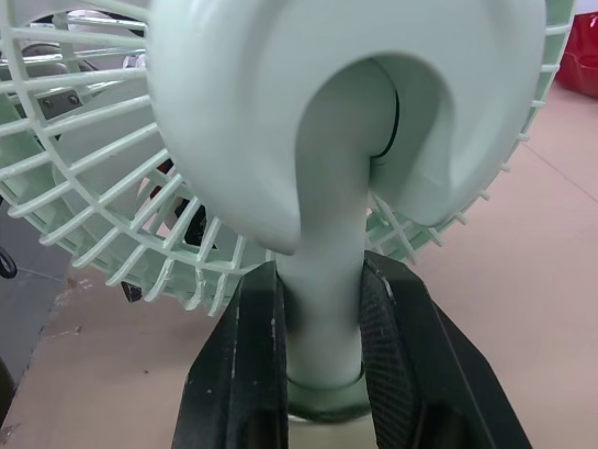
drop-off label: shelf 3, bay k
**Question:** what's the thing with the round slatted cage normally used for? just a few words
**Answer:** blowing air to cool people

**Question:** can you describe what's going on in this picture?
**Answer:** two black gripper fingers are closed around a pale green post, with a rounded pale green housing above it. a slatted cage in the same colour spreads out behind, over a pinkish floor. there's something red in the top right corner and some metal and dark bits showing on the left.

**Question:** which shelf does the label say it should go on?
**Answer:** shelf 3

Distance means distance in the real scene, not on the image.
**Question:** I want to know how far pixel (x=77, y=174) is from pixel (x=561, y=178).
**Answer:** ~36.1 centimeters

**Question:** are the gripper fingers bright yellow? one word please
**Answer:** no

**Question:** Work out how far pixel (x=358, y=262) is from the pale green stem at (x=327, y=295).
**Answer:** ~0.9 centimeters

**Question:** Identify whichever of pixel (x=574, y=244) and pixel (x=60, y=407) lies farther from the camera.
**Answer:** pixel (x=574, y=244)

